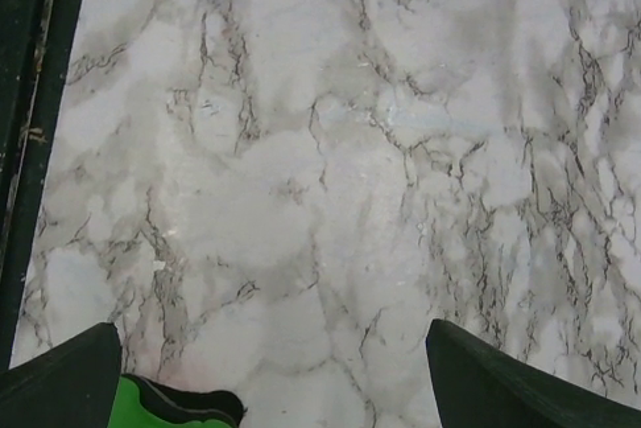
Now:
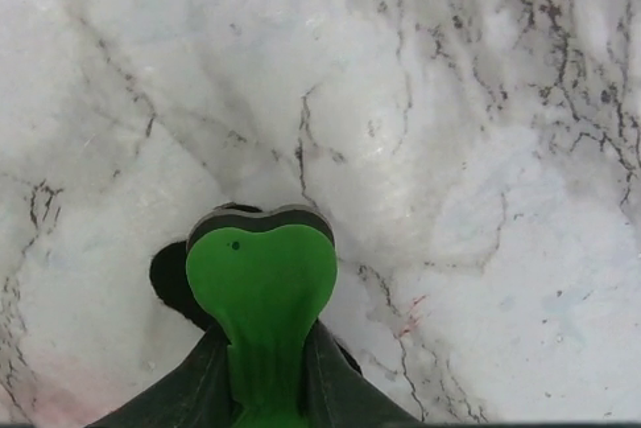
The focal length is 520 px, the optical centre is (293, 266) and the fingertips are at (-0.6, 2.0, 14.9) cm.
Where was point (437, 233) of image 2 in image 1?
[411, 403]
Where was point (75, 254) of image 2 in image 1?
[244, 318]
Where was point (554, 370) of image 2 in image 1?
out of view
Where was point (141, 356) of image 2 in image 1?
[237, 385]
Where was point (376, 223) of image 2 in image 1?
[385, 382]
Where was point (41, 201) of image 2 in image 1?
[247, 288]
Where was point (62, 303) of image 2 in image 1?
[221, 337]
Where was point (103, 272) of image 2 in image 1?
[249, 334]
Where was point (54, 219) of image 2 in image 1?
[246, 299]
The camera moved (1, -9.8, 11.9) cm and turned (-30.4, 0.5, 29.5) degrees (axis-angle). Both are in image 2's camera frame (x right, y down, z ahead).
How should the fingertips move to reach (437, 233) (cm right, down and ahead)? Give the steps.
In image 1: (411, 403)
Lens distortion: small
Corrected for the turn = (411, 403) rotated by (30.4, -0.5, -29.5) degrees = (391, 54)
Parallax in y = 54 - 233 = -179 px
Pixels from centre = 54 - 266 = -212 px
Depth = (focal length * move down - pixels from centre * move ahead) / parallax = (520 * (-9.8) - (-212) * 11.9) / (-179) = (-5096 - (-2522.8)) / (-179) = -2573.2 / (-179) = 14.4 cm
Right of the camera = (x - centre x) * depth / focal length = (437 - 293) * 14.4 / 520 = 4.0 cm
Down from the camera = (y - centre y) * depth / focal length = (233 - 266) * 14.4 / 520 = -0.9 cm
Offset = (right, down, depth) - fingertips = (4.0, -0.9, 14.4) - (-0.6, 2.0, 14.9) = (4.6, -2.9, -0.5) cm
Would the fingertips close on that exact spot? no
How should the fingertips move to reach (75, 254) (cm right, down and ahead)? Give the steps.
In image 1: (244, 318)
Lens distortion: small
Corrected for the turn = (244, 318) rotated by (30.4, -0.5, -29.5) degrees = (195, 62)
Parallax in y = 62 - 254 = -192 px
Pixels from centre = 62 - 266 = -204 px
Depth = (focal length * move down - pixels from centre * move ahead) / parallax = (520 * (-9.8) - (-204) * 11.9) / (-192) = (-5096 - (-2427.6)) / (-192) = -2668.4 / (-192) = 13.9 cm
Right of the camera = (x - centre x) * depth / focal length = (75 - 293) * 13.9 / 520 = -5.8 cm
Down from the camera = (y - centre y) * depth / focal length = (254 - 266) * 13.9 / 520 = -0.3 cm
Offset = (right, down, depth) - fingertips = (-5.8, -0.3, 13.9) - (-0.6, 2.0, 14.9) = (-5.2, -2.3, -1.0) cm
Would the fingertips close on that exact spot? no
